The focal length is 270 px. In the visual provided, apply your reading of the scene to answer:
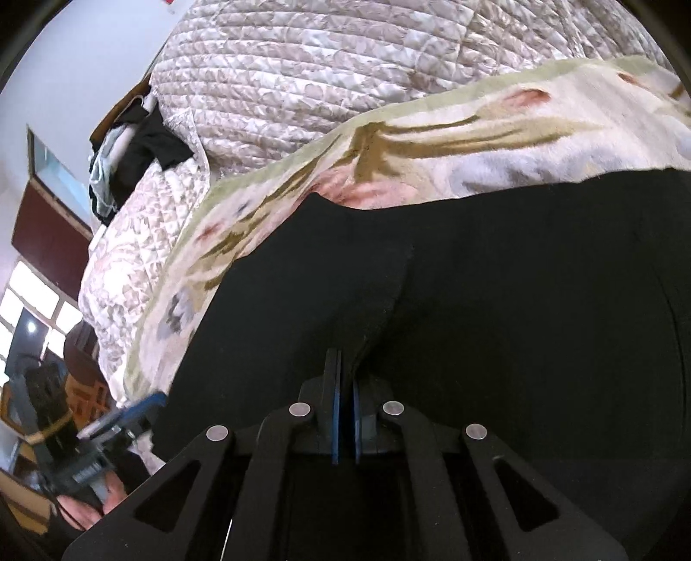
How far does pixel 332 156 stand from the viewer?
294 mm

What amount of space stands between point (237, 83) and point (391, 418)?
1.879 feet

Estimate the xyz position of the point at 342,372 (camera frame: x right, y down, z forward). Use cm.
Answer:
(0.0, 3.4, 10.3)

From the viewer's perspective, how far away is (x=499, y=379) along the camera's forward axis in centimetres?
8.7

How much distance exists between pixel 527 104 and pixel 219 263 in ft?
1.361

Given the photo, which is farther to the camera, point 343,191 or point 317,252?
point 343,191

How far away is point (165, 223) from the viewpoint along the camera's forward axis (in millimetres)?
441

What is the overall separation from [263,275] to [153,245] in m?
0.384

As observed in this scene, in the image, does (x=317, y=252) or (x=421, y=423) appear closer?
(x=421, y=423)

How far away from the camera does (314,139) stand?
0.430m

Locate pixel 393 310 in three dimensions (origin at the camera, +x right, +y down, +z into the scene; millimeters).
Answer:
(24, 11, 127)

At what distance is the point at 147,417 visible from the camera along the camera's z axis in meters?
0.161

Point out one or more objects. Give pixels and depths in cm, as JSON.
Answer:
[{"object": "quilt", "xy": [346, 78], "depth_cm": 33.3}, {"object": "pants", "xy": [497, 302], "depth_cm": 10.2}]

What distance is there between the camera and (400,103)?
0.310m

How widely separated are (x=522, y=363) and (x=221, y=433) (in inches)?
4.33

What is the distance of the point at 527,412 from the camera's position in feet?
0.246

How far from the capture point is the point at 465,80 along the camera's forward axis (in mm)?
282

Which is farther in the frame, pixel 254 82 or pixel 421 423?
pixel 254 82
